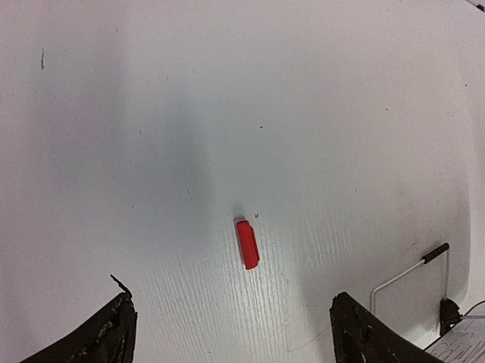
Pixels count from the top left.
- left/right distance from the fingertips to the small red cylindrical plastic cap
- right by 0.009 meters
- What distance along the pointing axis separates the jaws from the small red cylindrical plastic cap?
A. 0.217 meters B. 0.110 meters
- B.
